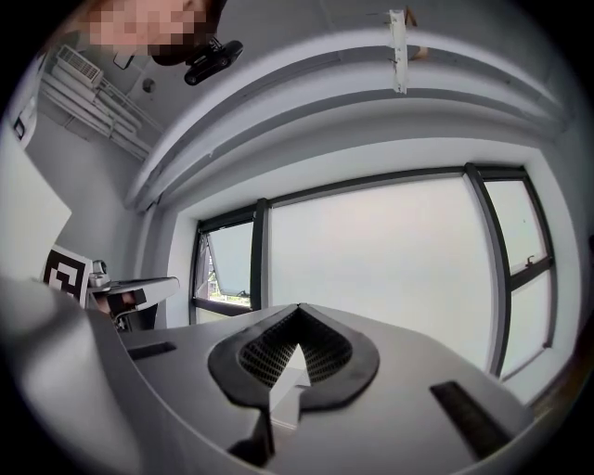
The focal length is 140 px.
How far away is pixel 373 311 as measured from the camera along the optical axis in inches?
27.38

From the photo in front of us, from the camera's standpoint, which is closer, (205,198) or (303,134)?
(303,134)

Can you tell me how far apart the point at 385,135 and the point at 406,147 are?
0.441ft

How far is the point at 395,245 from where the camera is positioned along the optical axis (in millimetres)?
741

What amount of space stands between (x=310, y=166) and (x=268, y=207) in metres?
0.501

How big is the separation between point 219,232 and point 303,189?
1.049m

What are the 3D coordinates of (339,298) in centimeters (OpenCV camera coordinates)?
(24.1, 37.1, 78.8)

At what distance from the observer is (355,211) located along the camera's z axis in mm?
888

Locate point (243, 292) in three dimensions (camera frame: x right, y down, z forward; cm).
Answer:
(-54.1, 54.8, 126.5)

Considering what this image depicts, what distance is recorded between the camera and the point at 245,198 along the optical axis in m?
1.098

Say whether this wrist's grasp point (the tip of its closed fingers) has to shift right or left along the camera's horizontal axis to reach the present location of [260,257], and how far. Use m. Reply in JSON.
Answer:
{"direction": "left", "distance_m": 0.268}

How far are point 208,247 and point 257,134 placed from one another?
4.247 ft

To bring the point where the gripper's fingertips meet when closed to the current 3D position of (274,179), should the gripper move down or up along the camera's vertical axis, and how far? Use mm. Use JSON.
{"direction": "up", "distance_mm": 431}

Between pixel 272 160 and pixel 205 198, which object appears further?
pixel 205 198

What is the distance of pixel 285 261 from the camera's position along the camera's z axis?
0.981m

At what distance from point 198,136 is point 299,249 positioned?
3.339ft

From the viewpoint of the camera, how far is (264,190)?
1.004 meters

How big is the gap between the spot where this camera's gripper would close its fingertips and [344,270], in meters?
0.783

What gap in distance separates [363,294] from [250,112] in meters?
1.206

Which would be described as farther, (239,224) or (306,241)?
(239,224)

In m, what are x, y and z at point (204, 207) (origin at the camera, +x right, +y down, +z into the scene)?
(-0.877, -0.273, 1.146)

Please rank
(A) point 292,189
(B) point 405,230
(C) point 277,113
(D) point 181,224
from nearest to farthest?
(C) point 277,113
(B) point 405,230
(A) point 292,189
(D) point 181,224

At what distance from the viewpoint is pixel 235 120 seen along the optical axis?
2.023ft

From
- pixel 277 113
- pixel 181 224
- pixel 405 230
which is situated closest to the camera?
pixel 277 113

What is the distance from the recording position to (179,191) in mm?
1232

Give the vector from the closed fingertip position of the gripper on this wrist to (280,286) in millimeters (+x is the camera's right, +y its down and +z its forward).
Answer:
(-121, 293, 837)

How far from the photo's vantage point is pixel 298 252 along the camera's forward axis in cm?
96.1
